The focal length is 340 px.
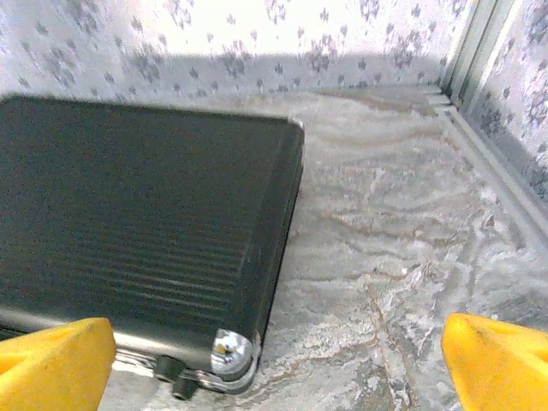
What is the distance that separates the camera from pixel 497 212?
0.295 metres

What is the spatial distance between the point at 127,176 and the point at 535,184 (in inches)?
14.38

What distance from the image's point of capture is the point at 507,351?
0.228 feet

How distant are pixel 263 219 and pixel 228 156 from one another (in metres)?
0.069

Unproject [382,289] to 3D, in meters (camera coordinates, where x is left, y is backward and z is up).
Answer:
(-0.077, -0.243, -0.062)

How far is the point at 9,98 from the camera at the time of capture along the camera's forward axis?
296 mm

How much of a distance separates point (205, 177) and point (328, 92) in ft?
0.939

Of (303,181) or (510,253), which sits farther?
(303,181)

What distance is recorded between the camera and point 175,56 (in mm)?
413

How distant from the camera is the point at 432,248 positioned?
0.268 metres

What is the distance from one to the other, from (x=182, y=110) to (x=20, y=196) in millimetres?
132

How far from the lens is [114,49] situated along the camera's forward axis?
40.2cm

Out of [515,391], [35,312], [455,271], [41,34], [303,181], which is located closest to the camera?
[515,391]

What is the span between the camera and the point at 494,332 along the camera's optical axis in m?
0.078

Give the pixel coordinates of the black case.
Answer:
[145, 231]

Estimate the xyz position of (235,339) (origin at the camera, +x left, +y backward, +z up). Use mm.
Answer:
(19, -159, -64)

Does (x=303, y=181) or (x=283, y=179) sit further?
(x=303, y=181)

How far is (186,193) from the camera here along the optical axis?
0.223 meters
